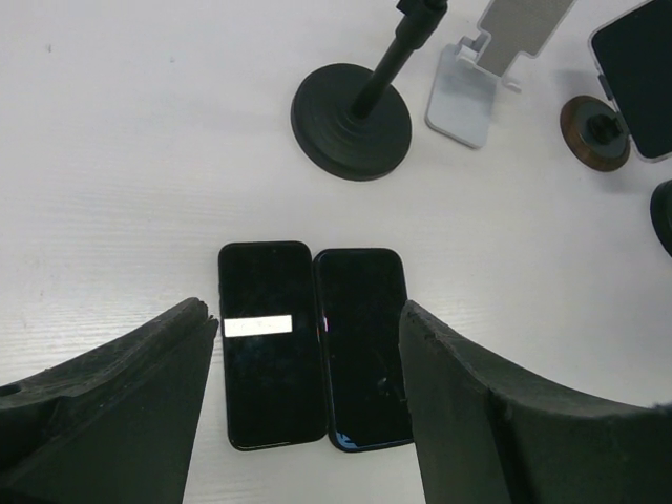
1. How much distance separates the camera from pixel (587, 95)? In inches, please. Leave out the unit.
21.3
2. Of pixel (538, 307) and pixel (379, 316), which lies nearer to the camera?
pixel (379, 316)
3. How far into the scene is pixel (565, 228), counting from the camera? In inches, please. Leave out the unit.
18.4
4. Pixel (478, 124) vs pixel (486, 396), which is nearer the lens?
pixel (486, 396)
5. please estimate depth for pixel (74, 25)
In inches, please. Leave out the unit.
14.0
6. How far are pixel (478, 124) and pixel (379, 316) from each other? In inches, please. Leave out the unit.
9.1
